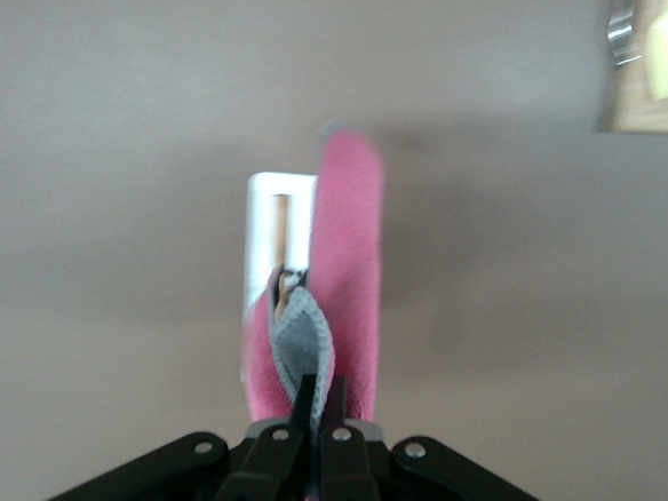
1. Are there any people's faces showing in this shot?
No, none
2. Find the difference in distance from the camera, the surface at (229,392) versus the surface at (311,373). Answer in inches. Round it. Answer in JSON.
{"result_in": 14}
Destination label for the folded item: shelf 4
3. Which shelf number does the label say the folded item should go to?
Shelf 4
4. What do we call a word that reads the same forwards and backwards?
A word that reads the same in both directions is called a palindrome.
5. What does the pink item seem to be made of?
Soft, fuzzy fabric
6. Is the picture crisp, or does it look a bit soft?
A bit soft and blurry
